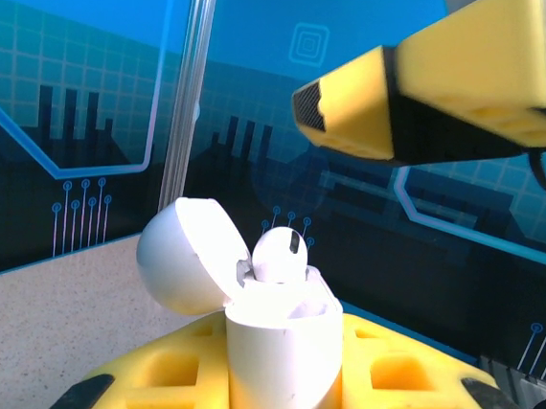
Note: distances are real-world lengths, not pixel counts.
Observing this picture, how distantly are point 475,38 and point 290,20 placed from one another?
2.341ft

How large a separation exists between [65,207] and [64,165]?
8.1cm

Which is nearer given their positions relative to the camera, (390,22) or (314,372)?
(314,372)

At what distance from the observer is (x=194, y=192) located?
89.9 centimetres

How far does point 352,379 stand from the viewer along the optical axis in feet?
0.213

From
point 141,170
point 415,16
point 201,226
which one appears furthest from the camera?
point 141,170

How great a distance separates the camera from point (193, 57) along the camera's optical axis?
0.816 metres

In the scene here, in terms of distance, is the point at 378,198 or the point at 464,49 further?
the point at 378,198

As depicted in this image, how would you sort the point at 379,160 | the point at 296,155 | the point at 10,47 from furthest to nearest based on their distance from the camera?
the point at 296,155, the point at 10,47, the point at 379,160

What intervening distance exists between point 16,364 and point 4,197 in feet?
0.911

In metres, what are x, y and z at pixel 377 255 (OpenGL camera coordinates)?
(0.205, -0.099, -0.726)

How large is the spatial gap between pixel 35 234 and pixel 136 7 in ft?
1.467

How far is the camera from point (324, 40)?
71.0cm

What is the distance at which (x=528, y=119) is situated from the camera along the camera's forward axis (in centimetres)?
10.2

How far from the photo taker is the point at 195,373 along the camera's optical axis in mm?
68

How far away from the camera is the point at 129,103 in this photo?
29.11 inches

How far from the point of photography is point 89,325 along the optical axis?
0.522 meters

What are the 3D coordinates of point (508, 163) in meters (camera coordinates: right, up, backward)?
(0.390, 0.068, -0.605)

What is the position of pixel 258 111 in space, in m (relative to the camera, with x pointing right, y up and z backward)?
(-0.031, 0.198, -0.795)

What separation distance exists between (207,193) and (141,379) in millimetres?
835

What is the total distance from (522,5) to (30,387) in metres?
0.517

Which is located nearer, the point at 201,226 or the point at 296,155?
the point at 201,226

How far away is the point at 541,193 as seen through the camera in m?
0.590
